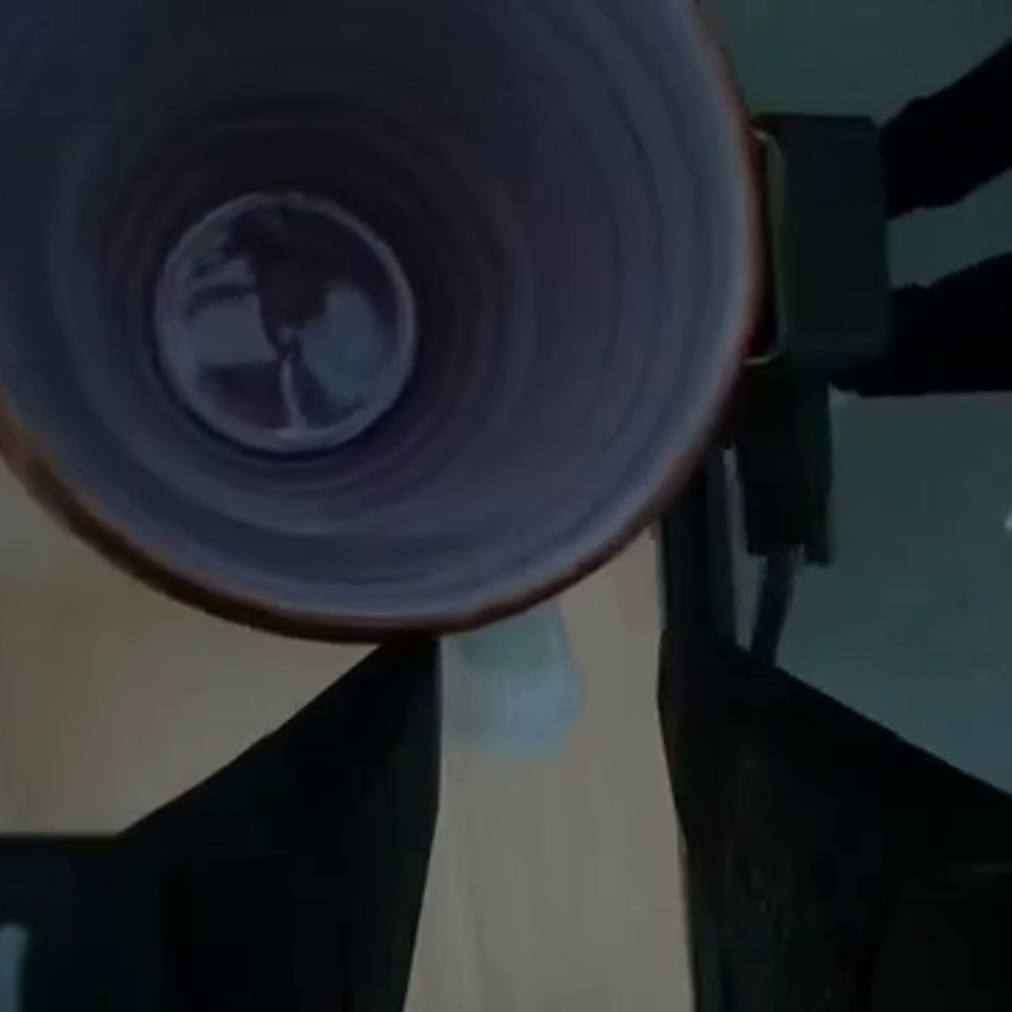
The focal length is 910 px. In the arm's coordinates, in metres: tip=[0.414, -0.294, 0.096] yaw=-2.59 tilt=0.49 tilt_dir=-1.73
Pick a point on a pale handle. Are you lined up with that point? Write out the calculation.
Pale handle: at (504, 684)
Going straight down, the gripper lands at: (389, 607)
Gap right in the picture ~ 0.027 m
Gap up in the picture ~ -0.019 m
Picture right, in the arm's axes = (cos(yaw), sin(yaw)) = (cos(-2.59), sin(-2.59)) = (-0.852, -0.524)
Picture up, in the arm's axes = (-sin(yaw), cos(yaw)) = (0.524, -0.852)
Move = gap right * picture right + gap up * picture up = 0.027 * (-0.852, -0.524) + (-0.019) * (0.524, -0.852) = (-0.033, 0.002) m
Target = tip + move = (0.414, -0.294) + (-0.033, 0.002) = (0.381, -0.292) m
Length of the move = sqrt((-0.033)**2 + 0.002**2) = 0.033 m
Lined up (within 0.02 m)? 0.033 >= 0.02, so no
